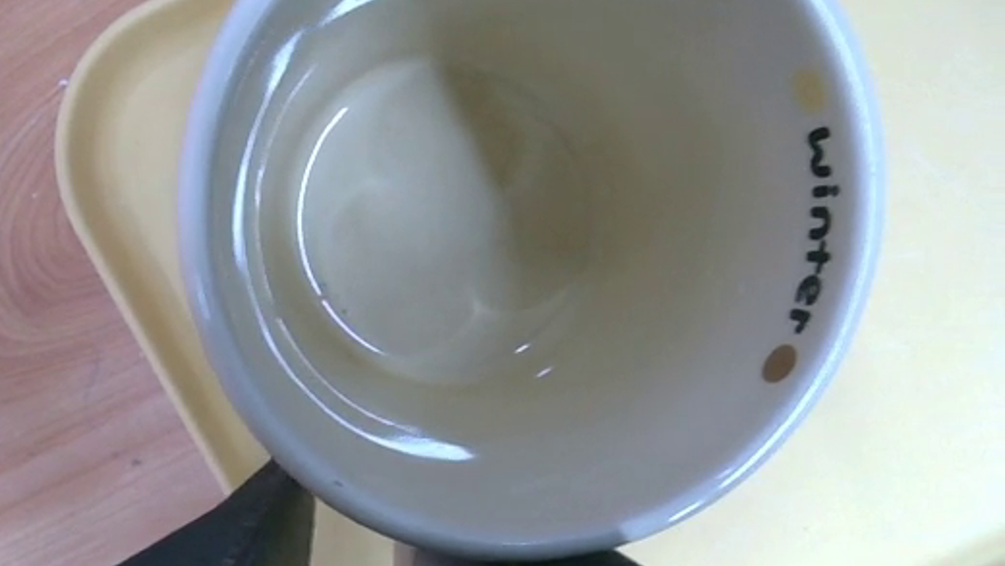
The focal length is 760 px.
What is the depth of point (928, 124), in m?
0.18
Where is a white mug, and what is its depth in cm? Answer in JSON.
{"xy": [534, 172], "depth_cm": 15.5}
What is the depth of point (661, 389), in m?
0.12
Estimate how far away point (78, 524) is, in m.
0.19
